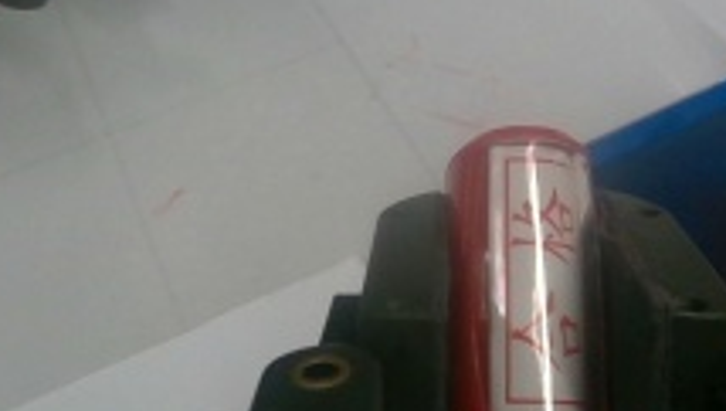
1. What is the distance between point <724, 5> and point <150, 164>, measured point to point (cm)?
22.6
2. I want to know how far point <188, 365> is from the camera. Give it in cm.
22.0
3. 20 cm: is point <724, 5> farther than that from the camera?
Yes.
